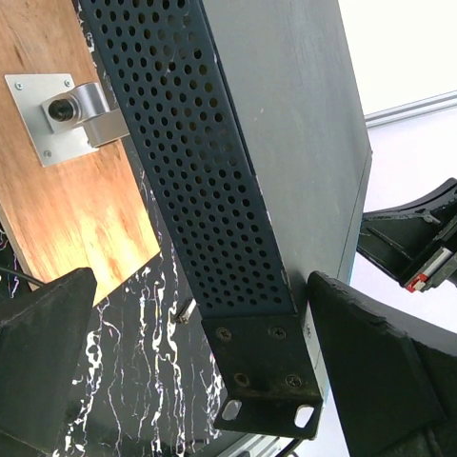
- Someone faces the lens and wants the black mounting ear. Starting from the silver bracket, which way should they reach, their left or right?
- Left.
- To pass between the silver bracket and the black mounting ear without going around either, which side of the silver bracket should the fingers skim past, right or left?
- Right.
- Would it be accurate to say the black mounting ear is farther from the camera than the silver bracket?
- No.
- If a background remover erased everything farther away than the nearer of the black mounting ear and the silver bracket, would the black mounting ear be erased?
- No.
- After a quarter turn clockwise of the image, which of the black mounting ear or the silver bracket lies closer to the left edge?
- The black mounting ear.
